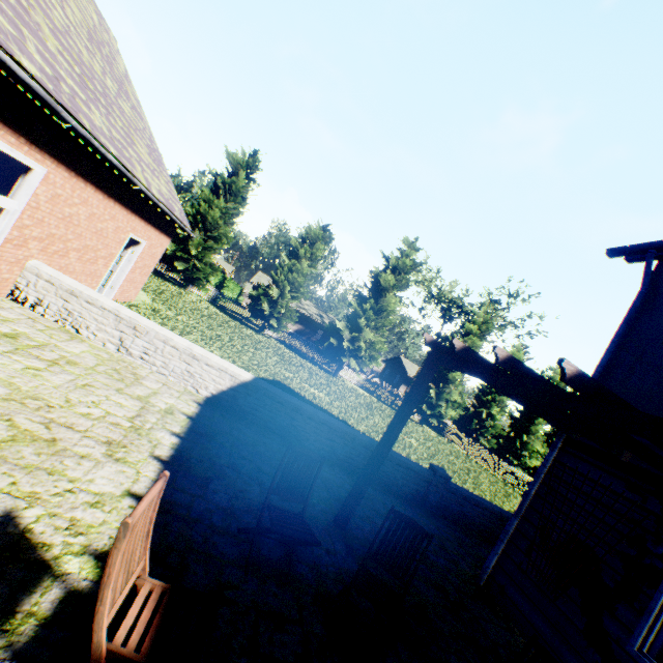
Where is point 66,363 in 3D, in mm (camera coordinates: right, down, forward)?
(-4070, 486, 5098)

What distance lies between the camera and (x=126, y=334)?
6.58m

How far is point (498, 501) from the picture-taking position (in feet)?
48.5

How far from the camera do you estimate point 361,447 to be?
777cm

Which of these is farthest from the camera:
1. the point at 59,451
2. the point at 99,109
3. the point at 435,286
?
the point at 435,286

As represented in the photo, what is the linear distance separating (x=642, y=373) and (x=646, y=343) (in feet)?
1.88

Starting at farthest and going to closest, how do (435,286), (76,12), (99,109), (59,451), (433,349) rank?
(435,286) → (76,12) → (99,109) → (433,349) → (59,451)

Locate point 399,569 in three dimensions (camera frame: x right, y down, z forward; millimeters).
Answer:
(708, 2482, 3461)

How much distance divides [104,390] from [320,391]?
11673 mm

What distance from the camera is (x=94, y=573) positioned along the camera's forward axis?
244 centimetres

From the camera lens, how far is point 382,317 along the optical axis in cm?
2816

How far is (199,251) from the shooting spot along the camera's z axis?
24.9 meters

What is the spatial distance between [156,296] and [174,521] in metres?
14.8

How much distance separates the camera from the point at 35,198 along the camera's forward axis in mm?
5488

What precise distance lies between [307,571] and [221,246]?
82.5 ft

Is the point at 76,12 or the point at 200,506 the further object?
the point at 76,12

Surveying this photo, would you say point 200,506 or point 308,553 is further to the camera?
point 308,553

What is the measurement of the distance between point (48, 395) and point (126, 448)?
3.99 feet

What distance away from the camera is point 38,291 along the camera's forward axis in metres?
6.22

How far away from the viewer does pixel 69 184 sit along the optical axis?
6.03 meters

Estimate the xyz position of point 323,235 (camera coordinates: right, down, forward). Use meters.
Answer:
(-0.65, -7.97, 27.58)

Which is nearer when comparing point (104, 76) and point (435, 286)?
point (104, 76)

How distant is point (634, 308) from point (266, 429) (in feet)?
24.4
